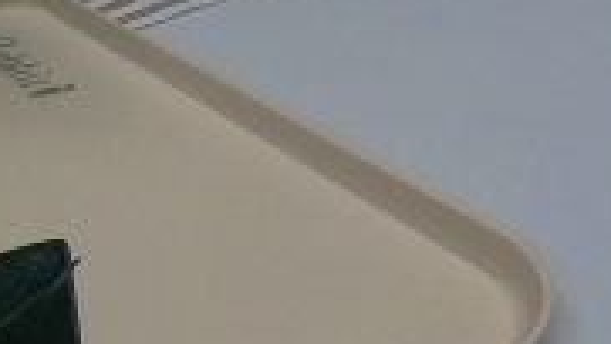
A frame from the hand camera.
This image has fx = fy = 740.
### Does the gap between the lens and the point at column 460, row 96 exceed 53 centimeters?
No

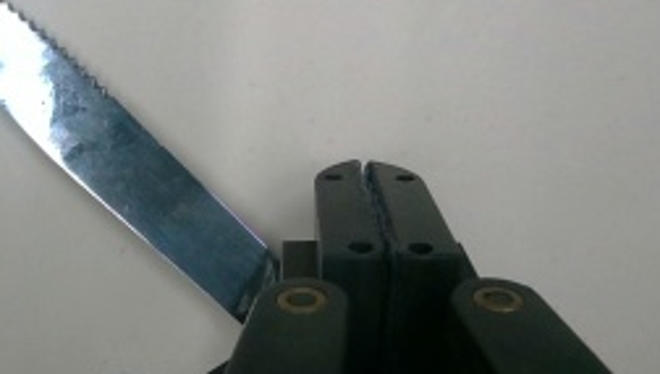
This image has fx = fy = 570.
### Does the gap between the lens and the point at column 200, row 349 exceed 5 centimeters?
Yes

